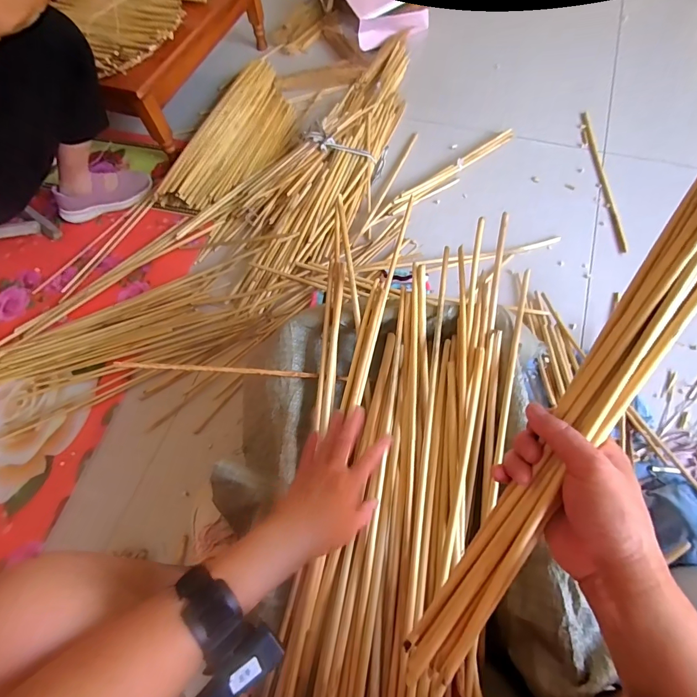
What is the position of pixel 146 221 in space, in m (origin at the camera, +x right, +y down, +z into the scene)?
(-0.567, -0.355, 1.052)

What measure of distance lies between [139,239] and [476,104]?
1.099 meters

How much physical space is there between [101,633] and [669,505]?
81.1 centimetres

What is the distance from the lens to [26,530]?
743 mm

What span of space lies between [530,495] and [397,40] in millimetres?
1526

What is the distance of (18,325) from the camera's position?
0.934 meters

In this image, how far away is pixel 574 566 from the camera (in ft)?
0.819

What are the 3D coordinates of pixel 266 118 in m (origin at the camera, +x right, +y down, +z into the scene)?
(-0.259, -0.724, 1.181)

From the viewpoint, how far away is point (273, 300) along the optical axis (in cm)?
91.5

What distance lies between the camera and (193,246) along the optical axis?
101.9cm

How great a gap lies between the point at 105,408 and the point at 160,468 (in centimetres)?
20.3

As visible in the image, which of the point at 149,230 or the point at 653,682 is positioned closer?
the point at 653,682

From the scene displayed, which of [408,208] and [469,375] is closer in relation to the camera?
[469,375]

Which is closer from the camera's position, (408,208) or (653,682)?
(653,682)

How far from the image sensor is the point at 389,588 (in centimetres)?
42.3

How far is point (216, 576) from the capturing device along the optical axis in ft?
1.028

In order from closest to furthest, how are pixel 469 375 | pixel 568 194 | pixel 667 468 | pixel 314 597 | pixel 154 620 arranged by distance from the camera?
pixel 154 620
pixel 314 597
pixel 469 375
pixel 667 468
pixel 568 194

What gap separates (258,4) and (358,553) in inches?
65.19

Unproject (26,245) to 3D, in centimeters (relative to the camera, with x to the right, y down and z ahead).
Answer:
(-88.9, -28.4, 103.7)

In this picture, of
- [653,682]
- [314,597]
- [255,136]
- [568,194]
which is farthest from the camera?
[255,136]

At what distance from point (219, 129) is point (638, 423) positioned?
1.289 meters

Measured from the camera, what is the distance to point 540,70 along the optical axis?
1232 millimetres

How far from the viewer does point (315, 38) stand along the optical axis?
1353 mm
